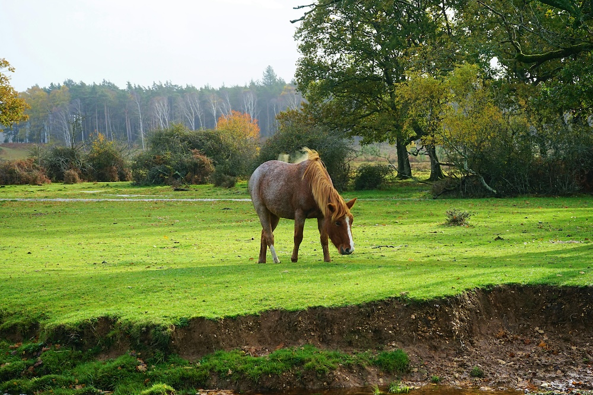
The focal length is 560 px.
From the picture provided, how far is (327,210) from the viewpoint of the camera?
1173 cm

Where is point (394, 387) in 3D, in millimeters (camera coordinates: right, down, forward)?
(1365, 2639, 7758)

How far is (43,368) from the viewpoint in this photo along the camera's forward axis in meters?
8.24

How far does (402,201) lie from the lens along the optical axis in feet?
107

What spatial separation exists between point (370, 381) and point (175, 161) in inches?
1917

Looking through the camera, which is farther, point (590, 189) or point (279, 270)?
point (590, 189)

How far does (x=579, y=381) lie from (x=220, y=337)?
16.9 feet

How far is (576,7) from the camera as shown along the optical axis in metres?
14.3

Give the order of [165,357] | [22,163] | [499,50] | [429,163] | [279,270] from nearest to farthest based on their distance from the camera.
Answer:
1. [165,357]
2. [279,270]
3. [499,50]
4. [22,163]
5. [429,163]

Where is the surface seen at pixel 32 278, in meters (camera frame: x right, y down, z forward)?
(-5.54, 1.70, 11.73)

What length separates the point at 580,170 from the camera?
3145cm

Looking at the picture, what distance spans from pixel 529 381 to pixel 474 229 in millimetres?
11699

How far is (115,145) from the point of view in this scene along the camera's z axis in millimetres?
66812

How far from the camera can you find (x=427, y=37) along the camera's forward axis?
42344 millimetres

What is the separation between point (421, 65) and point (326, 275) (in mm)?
30544

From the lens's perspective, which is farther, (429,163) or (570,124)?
(429,163)

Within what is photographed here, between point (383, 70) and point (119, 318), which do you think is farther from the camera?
point (383, 70)

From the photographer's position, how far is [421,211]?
2647 centimetres

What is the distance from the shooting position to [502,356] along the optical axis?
8.59m

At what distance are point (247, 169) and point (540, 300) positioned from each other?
35475mm

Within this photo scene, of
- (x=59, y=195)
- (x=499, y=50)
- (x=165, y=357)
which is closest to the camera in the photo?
(x=165, y=357)

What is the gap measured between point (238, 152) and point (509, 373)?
159 feet

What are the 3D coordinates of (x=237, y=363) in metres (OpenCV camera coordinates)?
(-0.85, 2.40, 8.05)
